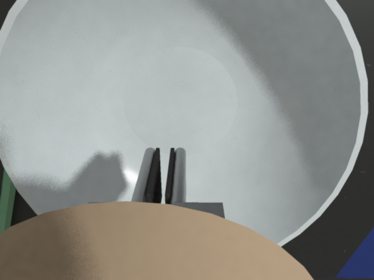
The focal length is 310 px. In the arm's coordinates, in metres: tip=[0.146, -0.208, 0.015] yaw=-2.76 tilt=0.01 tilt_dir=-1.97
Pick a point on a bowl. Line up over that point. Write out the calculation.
Bowl: at (190, 89)
Spot straight below the gripper: (172, 116)
Gap right in the image ~ 0.010 m
Gap up in the image ~ 0.017 m
Image right, in the arm's axes = (cos(yaw), sin(yaw)) = (cos(-2.76), sin(-2.76)) = (-0.928, -0.372)
Image up, in the arm's axes = (-sin(yaw), cos(yaw)) = (0.372, -0.928)
Move = gap right * image right + gap up * image up = 0.010 * (-0.928, -0.372) + 0.017 * (0.372, -0.928) = (-0.003, -0.019) m
New position = tip + move = (0.146, -0.208) + (-0.003, -0.019) = (0.143, -0.227) m
Length of the move = sqrt((-0.003)**2 + (-0.019)**2) = 0.019 m
Lined up already (within 0.02 m)? 0.019 < 0.02, so yes
